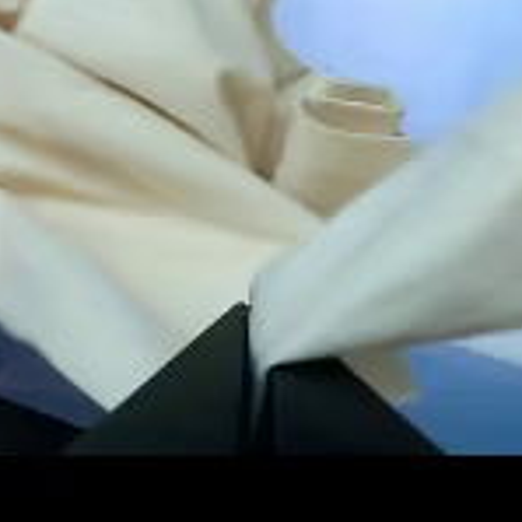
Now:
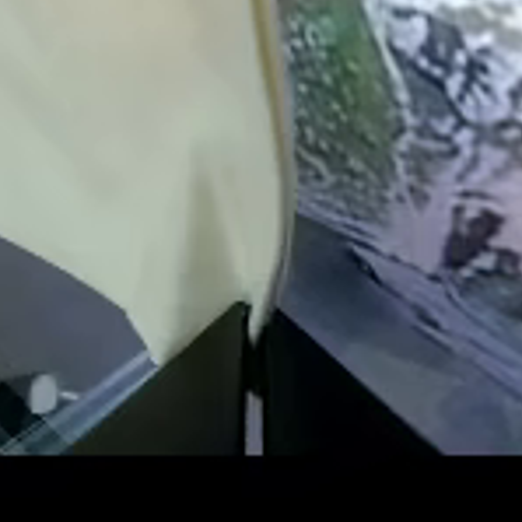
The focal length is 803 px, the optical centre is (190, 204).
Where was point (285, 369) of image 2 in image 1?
on the gripper
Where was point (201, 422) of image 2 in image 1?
on the gripper
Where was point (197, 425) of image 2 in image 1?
on the gripper
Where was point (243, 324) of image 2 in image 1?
on the gripper
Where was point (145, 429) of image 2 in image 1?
on the gripper
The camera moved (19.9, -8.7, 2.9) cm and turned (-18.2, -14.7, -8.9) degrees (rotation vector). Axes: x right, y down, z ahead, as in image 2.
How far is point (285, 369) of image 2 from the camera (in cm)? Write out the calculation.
In image 1: it moves with the camera, so can't triangulate
Depth ~ 13.2 cm
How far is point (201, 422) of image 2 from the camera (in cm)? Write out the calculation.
In image 1: it moves with the camera, so can't triangulate
Depth ~ 11.2 cm
